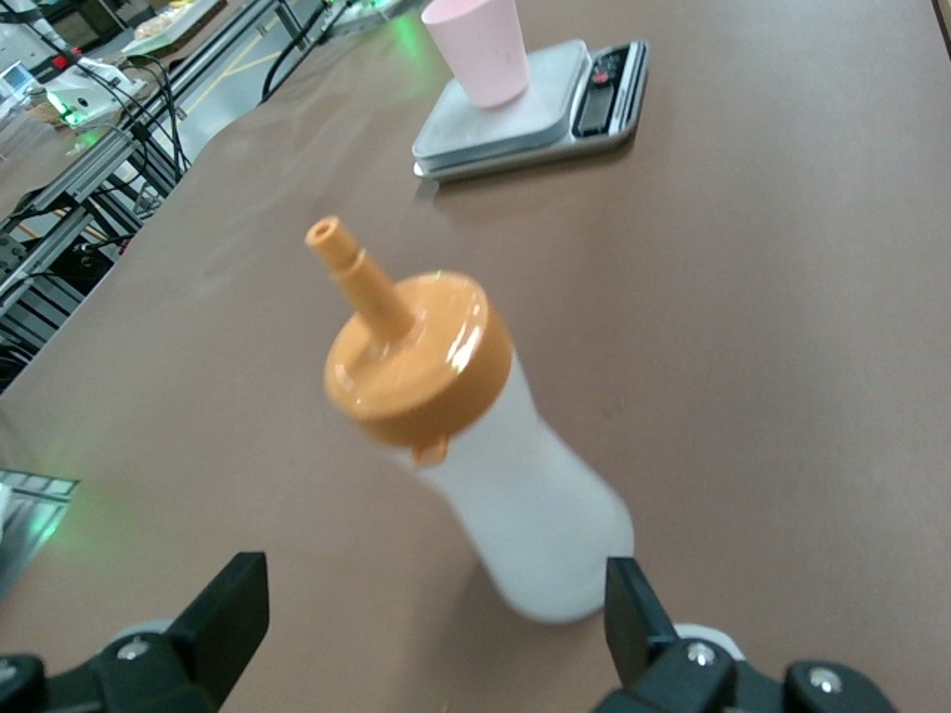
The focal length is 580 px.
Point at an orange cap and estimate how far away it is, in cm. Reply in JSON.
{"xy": [418, 367], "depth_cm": 15.1}
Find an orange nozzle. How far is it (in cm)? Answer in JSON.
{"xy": [364, 282], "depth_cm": 15.0}
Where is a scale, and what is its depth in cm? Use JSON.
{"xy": [580, 104], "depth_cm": 48.1}
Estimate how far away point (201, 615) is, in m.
0.118
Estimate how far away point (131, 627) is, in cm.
35.4
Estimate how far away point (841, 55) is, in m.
0.419
